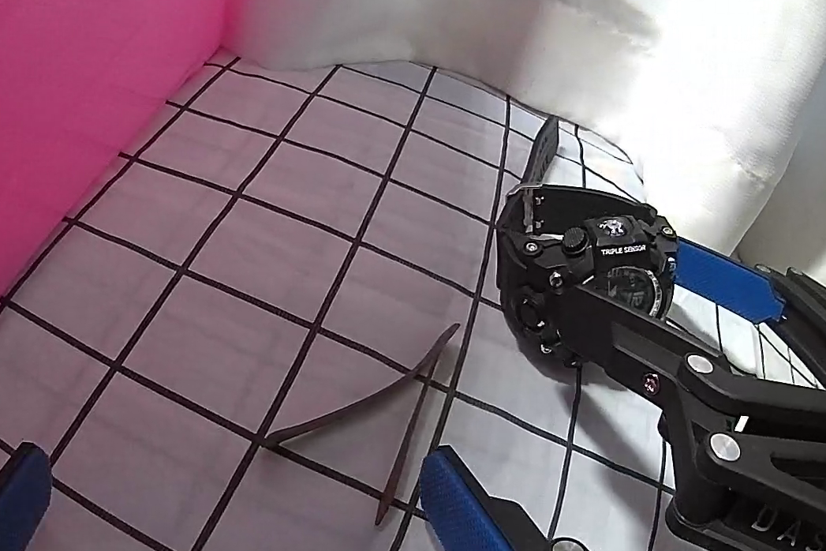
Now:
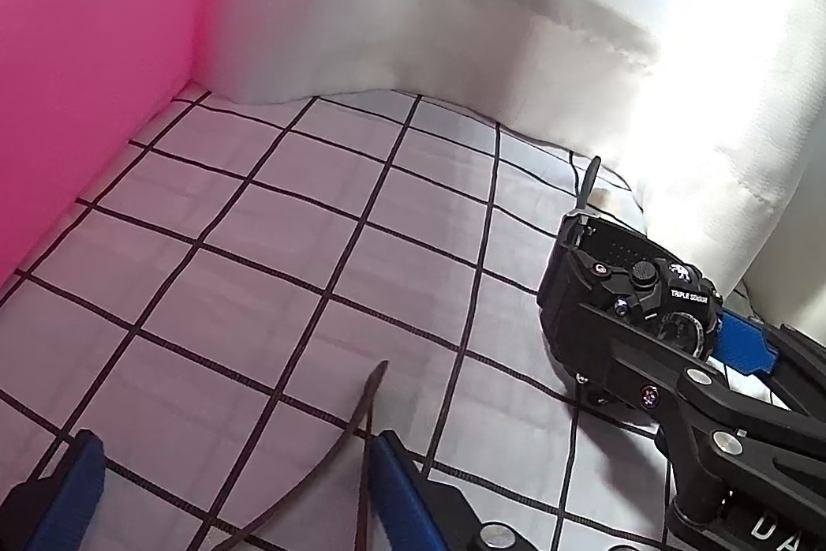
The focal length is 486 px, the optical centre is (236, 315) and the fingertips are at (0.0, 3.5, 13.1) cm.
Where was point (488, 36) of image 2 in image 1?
[501, 15]
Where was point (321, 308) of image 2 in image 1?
[352, 253]
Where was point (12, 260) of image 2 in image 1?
[59, 210]
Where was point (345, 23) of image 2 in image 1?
out of view
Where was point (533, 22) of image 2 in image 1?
[544, 4]
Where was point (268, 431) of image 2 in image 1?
[309, 361]
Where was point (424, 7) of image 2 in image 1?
out of view
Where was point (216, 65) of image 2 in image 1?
[246, 33]
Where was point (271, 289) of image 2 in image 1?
[305, 235]
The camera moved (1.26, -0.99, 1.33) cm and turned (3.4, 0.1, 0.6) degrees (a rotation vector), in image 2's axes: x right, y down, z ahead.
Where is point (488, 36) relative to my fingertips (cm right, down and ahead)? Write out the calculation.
In image 1: (501, 15)
Lens distortion: too large to triangulate
Estimated depth ≈ 19.3 cm
Right of the camera ≈ 12.9 cm
Down from the camera ≈ -14.2 cm
Offset = (right, down, depth) - fingertips = (12.9, -14.2, 19.3) - (0.0, 3.5, 13.1) = (12.9, -17.7, 6.2) cm
Is that point where the fingertips would close? no
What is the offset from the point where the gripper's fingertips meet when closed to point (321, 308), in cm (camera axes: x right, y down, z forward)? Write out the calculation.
In image 1: (352, 253)
Lens distortion: small
Corrected for the turn = (352, 253) rotated by (-3.4, -0.1, -0.6) degrees = (350, 281)
Shift in x = 350 - 321 = 29 px
Pixels from centre = 350 - 236 = 114 px
Depth = (focal length × move right - pixels from centre × move ahead) / shift = (486 × 1.26 - 114 × 1.33) / 29 = (612.36 - 151.62) / 29 = 460.74 / 29 = 15.9 cm
Right of the camera = (x - centre x) × depth / focal length = (321 - 236) × 15.9 / 486 = 2.8 cm
Down from the camera = (y - centre y) × depth / focal length = (308 - 315) × 15.9 / 486 = -0.2 cm
Offset = (right, down, depth) - fingertips = (2.8, -0.2, 15.9) - (0.0, 3.5, 13.1) = (2.8, -3.7, 2.8) cm
Is that point where the fingertips would close? no
